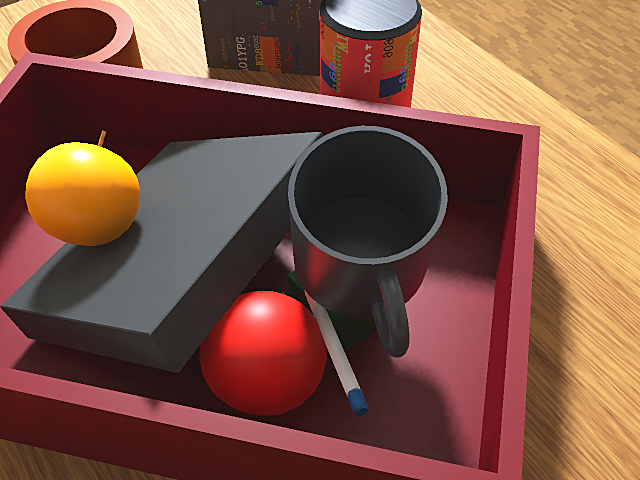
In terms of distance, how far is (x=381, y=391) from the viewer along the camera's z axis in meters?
0.44

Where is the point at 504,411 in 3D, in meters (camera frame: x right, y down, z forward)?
(0.091, 0.084, 0.355)

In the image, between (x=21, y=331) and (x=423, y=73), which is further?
(x=423, y=73)

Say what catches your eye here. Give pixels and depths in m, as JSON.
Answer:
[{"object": "box", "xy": [169, 254], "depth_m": 0.411}, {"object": "can", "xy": [369, 49], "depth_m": 0.506}]

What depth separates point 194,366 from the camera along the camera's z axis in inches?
17.84

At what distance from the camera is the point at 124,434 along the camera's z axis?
375 millimetres

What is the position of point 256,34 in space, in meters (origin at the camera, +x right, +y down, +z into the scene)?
(-0.054, -0.176, 0.617)

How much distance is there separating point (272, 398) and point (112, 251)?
13.9 centimetres

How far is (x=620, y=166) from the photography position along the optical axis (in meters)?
0.57

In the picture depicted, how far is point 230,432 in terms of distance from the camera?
0.35 metres

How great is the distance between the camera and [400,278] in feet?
1.23

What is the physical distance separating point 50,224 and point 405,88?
0.28 metres

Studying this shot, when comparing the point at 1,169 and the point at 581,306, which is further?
the point at 1,169

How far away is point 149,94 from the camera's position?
533mm

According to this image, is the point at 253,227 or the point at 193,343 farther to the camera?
the point at 253,227

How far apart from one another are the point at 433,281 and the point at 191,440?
20.8cm

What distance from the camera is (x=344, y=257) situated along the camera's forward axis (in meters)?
0.35

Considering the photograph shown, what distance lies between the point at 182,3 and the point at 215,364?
1.488ft
